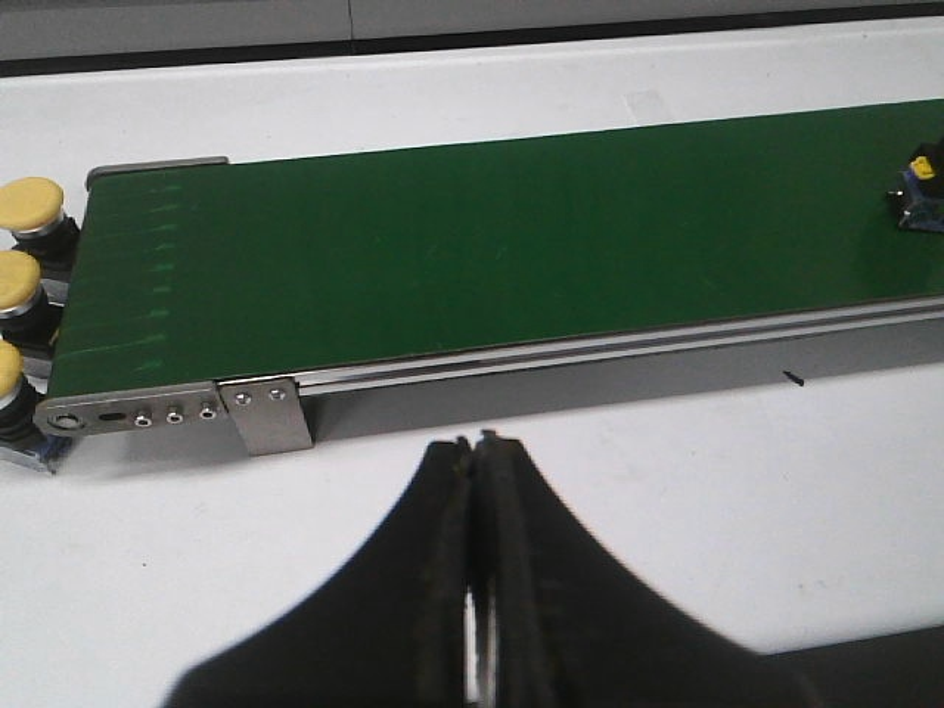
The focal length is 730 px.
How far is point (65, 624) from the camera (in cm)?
34.0
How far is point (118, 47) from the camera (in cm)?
58.3
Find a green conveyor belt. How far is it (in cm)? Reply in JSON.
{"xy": [224, 272], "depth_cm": 37.7}
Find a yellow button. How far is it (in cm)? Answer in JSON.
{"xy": [31, 199], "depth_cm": 39.6}
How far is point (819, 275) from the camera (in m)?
0.385
